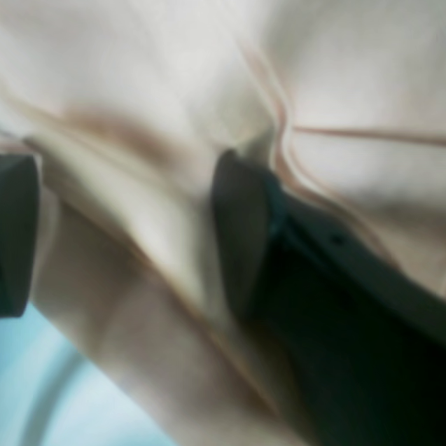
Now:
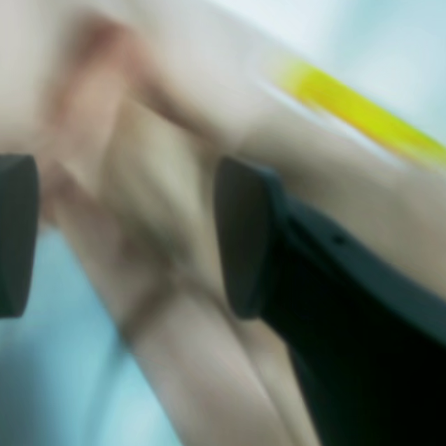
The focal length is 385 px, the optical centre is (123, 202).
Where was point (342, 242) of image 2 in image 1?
on the gripper
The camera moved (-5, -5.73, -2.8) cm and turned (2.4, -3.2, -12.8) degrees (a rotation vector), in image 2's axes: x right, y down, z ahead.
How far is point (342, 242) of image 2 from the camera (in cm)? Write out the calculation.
Match in image 1: it moves with the camera, so can't triangulate
Depth ≈ 7.3 cm
